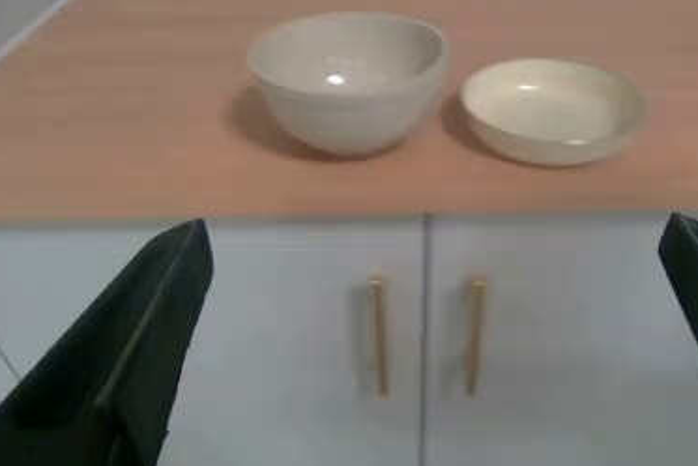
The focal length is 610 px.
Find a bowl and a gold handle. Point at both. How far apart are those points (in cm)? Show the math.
Bowl: at (349, 68), depth ≈ 51.0 cm
Gold handle: at (478, 279), depth ≈ 51.1 cm
Difference across the image ≈ 20.9 cm
Depth difference = 51.1 − 51.0 = 0.1 cm
Total distance = √(difference across the image² + depth difference²) = √(20.9² + 0.1²) = 20.9 cm
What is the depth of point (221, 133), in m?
0.500
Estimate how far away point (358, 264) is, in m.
0.498
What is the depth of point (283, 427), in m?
0.678
